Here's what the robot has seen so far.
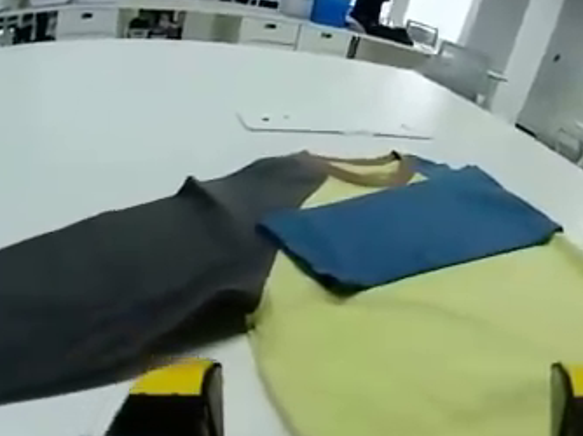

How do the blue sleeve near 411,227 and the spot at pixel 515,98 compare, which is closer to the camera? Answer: blue sleeve near 411,227
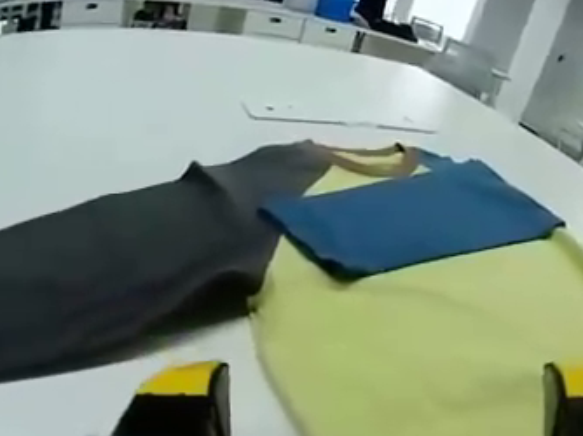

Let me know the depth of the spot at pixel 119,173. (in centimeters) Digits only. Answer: 28.3
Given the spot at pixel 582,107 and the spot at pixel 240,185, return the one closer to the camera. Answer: spot at pixel 240,185
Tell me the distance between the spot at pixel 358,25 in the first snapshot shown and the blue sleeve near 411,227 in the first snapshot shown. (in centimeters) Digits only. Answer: 273.0
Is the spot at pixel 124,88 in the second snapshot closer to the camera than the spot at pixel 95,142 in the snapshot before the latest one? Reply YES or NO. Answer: NO
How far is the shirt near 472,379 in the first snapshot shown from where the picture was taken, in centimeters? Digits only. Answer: 17.2
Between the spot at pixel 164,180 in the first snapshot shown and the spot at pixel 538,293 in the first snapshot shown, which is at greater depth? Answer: spot at pixel 164,180 in the first snapshot shown
